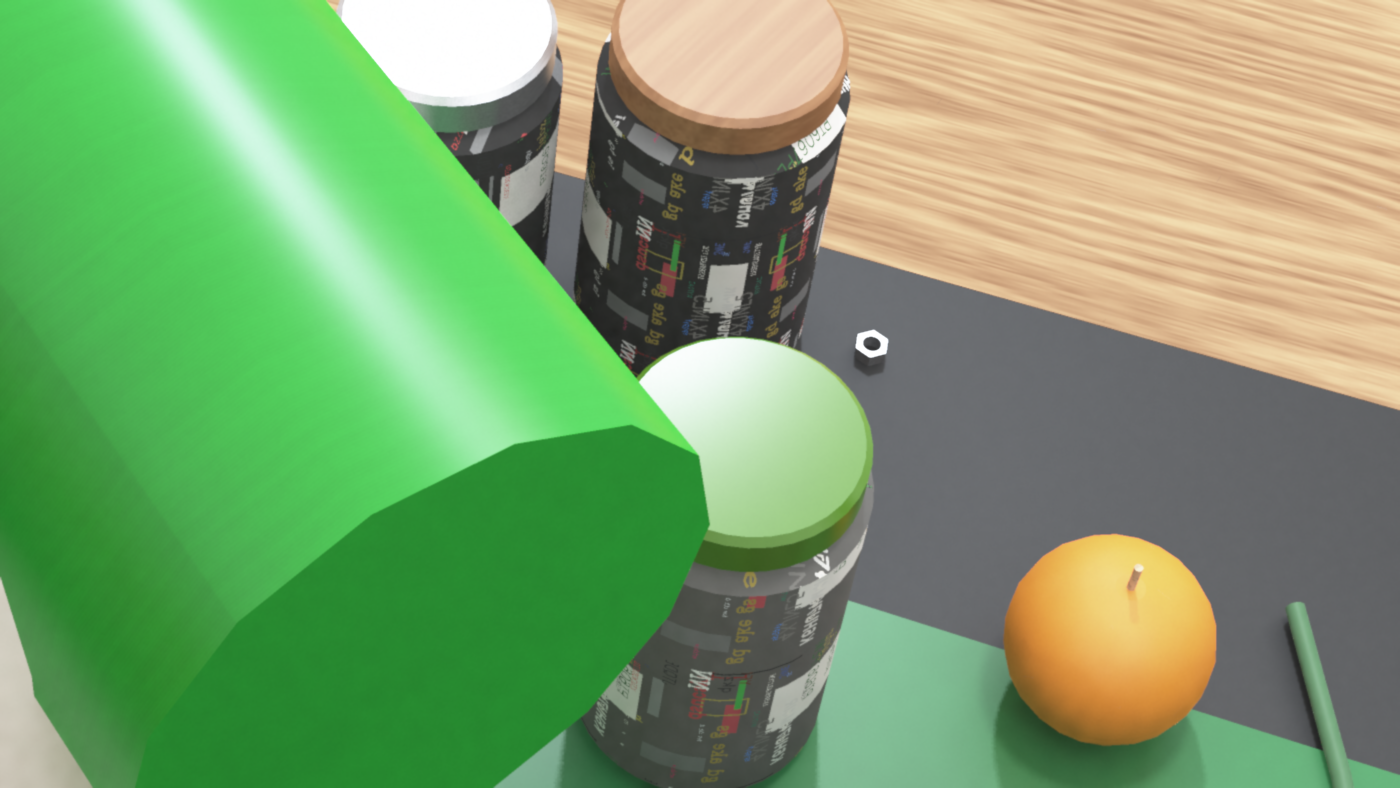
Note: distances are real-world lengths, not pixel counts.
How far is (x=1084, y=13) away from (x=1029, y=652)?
1.427 metres

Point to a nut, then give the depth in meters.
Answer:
[870, 341], 0.932 meters

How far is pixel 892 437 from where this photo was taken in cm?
91.3

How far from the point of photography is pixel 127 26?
394mm

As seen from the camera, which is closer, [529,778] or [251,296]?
[251,296]

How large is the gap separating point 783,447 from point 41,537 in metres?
0.388

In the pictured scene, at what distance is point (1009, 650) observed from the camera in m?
0.834

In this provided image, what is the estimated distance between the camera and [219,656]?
35.3 cm

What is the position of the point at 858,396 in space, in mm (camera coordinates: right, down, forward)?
(50, 1, 921)

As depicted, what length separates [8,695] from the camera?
0.381m

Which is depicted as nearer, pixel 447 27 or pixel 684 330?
pixel 447 27

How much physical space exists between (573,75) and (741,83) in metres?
1.291

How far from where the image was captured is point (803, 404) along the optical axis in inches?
29.59

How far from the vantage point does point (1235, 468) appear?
0.919 metres

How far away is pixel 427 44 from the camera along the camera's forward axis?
0.824 m

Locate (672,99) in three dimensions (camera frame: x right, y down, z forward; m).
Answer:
(-0.008, -0.083, 0.813)

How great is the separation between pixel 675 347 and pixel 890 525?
0.282 feet

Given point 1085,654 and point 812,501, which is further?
point 1085,654
